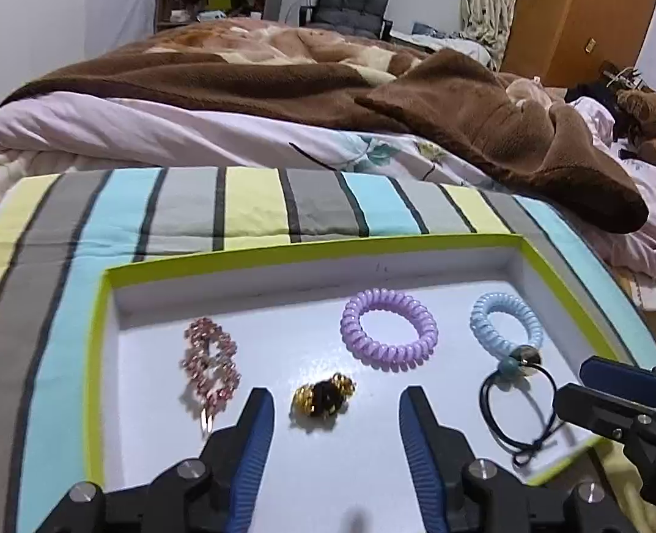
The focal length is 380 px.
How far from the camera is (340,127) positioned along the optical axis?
1.809 ft

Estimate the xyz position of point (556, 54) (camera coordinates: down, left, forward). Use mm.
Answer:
(-1122, -1152, 1443)

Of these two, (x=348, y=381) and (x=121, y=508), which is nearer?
(x=121, y=508)

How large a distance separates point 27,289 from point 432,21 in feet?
8.801

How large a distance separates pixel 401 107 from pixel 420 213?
0.337m

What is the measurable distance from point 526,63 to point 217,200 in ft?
7.214

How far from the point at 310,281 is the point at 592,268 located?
287 millimetres

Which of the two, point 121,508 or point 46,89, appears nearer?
point 121,508

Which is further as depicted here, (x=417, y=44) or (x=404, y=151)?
(x=417, y=44)

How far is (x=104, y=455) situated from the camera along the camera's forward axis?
0.368 ft

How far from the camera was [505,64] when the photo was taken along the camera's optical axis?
76.57 inches

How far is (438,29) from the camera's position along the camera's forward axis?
210.8cm

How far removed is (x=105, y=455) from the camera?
11.3 cm

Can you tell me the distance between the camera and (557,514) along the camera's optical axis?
0.059 metres

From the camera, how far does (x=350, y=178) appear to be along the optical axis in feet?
1.088

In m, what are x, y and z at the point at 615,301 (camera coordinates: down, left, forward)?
(0.026, -0.268, 0.275)

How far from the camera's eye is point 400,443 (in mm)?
158
